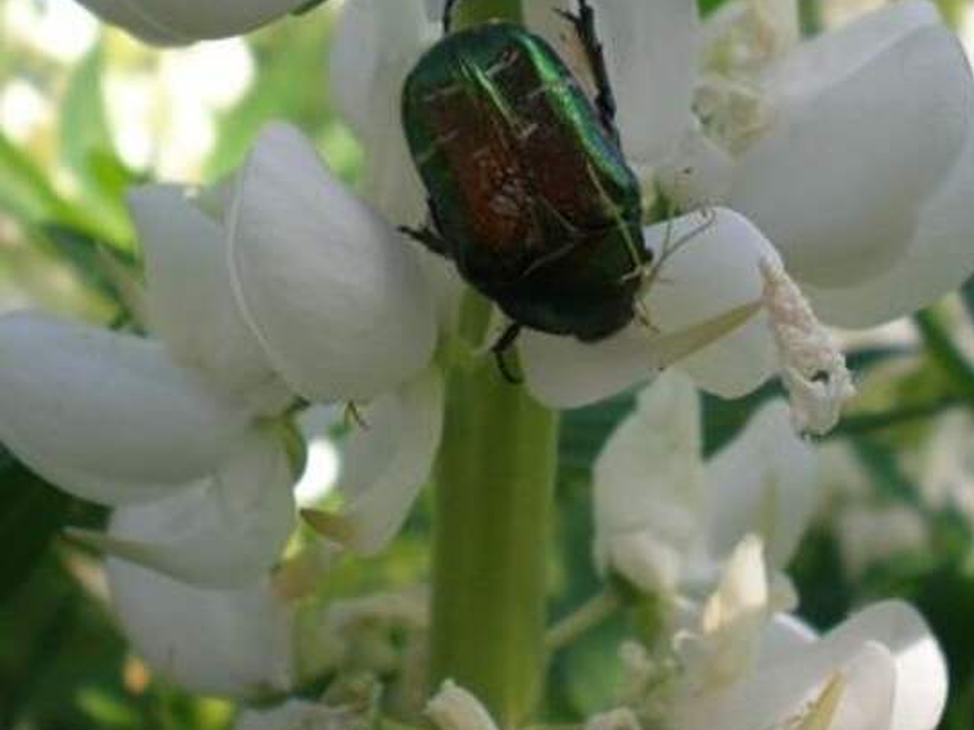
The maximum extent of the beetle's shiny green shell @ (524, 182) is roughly 16 mm.
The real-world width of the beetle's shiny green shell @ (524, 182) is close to 10 mm.
